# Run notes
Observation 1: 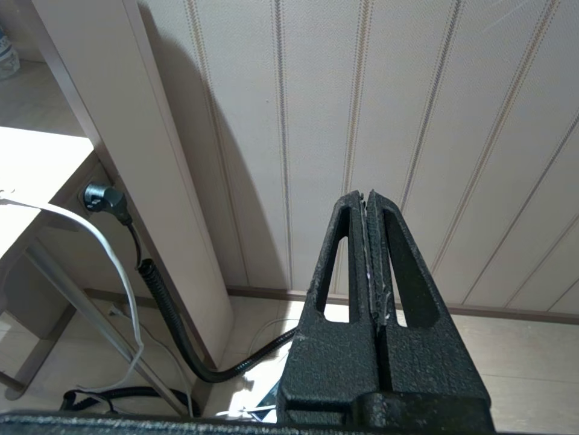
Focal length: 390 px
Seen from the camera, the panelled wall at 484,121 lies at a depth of 76.3 centimetres.
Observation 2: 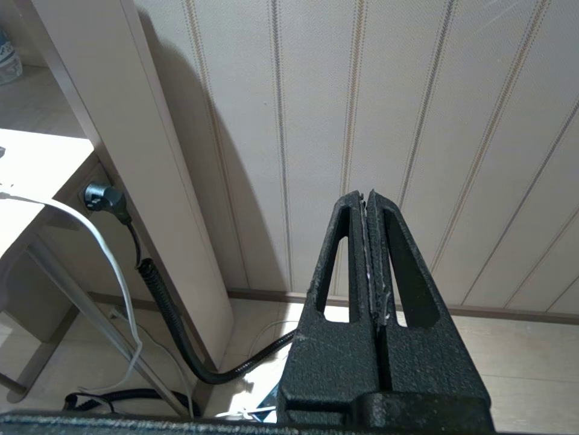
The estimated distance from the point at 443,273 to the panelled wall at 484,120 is 59.7 centimetres.
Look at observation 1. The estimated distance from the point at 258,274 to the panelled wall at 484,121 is 77.5 centimetres.
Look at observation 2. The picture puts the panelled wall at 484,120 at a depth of 78.0 centimetres.
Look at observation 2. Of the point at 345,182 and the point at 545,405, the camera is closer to the point at 345,182.
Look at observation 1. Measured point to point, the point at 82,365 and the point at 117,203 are 95.7 centimetres apart.
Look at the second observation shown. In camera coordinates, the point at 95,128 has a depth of 55.1 centimetres.
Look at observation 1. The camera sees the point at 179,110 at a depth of 83.2 centimetres.
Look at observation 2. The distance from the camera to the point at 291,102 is 79.3 centimetres.
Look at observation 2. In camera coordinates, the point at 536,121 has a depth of 77.2 centimetres.
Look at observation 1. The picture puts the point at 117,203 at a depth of 53.9 centimetres.
